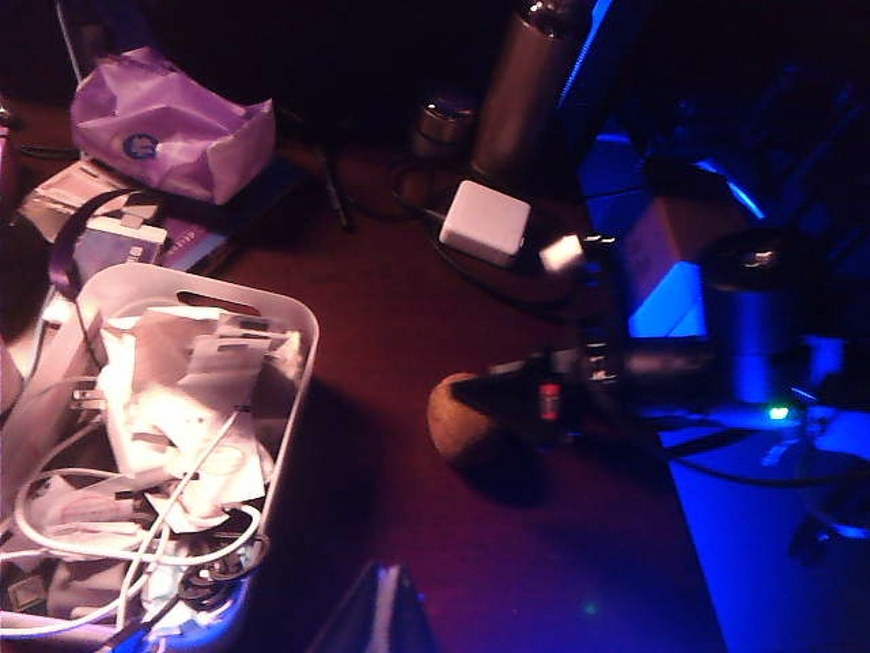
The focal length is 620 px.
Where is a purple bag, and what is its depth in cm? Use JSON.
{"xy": [170, 129], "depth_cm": 50.7}
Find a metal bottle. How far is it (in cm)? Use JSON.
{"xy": [524, 82], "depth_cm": 59.4}
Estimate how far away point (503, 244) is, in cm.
60.4
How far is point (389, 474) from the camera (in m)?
0.471
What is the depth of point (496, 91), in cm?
61.9
